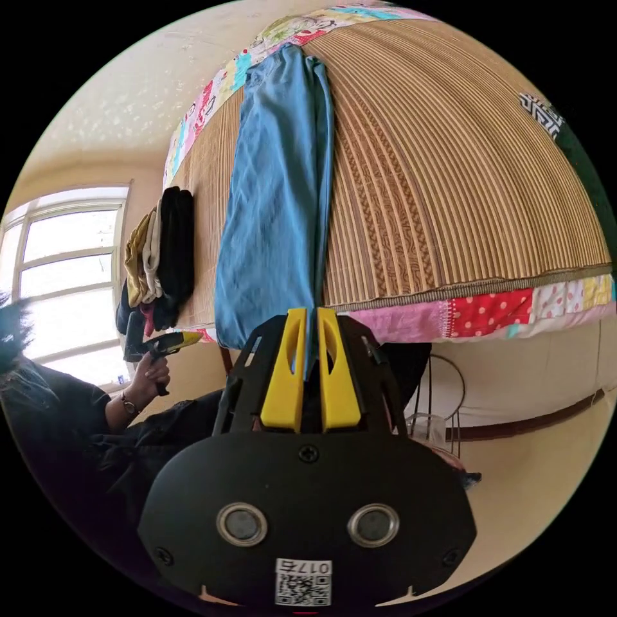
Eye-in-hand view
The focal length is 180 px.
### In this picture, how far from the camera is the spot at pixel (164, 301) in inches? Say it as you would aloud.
twenty-two inches

